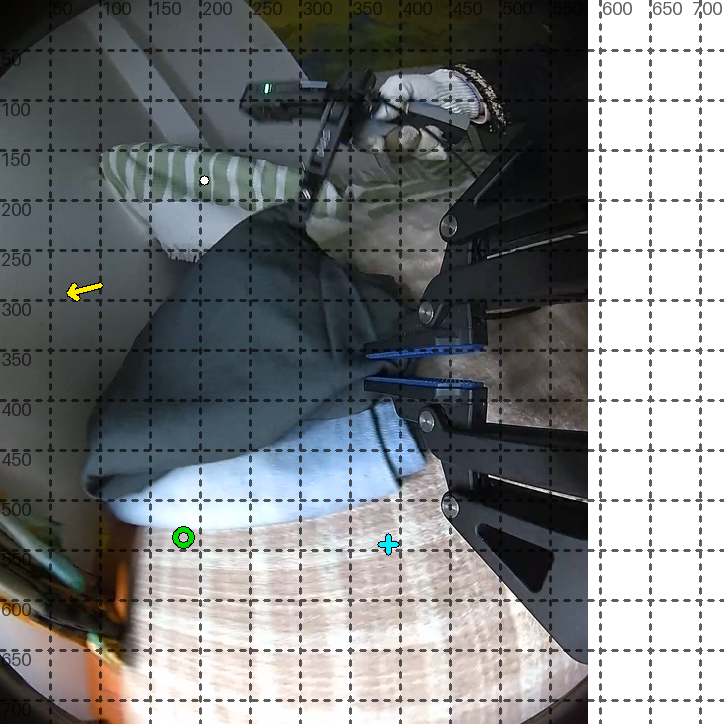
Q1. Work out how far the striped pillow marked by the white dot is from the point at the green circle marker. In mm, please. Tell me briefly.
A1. About 507 mm, straight-line.

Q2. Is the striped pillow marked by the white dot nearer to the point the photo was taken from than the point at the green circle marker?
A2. No.

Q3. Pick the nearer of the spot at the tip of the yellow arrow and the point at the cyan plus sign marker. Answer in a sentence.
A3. The point at the cyan plus sign marker is nearer the lens.

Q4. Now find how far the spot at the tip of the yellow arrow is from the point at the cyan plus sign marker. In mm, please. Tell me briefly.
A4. Estimated: 389 mm.

